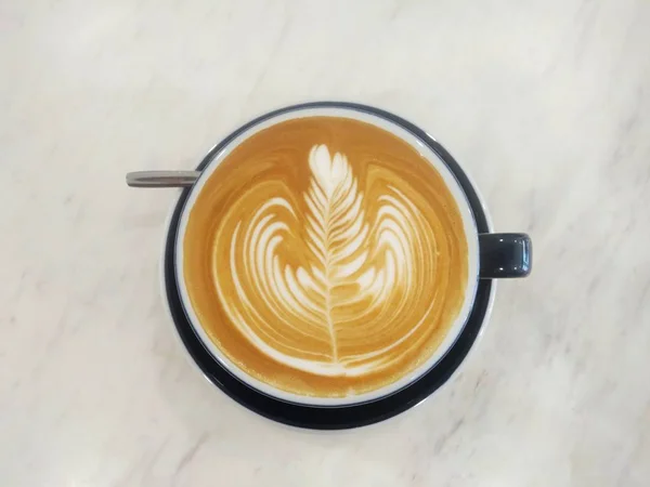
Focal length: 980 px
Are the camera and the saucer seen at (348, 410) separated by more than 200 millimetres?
yep
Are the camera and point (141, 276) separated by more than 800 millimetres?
nope
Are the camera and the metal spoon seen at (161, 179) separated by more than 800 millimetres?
nope
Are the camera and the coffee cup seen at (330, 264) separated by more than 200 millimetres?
yep
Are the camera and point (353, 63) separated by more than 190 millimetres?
yep
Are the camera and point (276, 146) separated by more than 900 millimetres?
nope
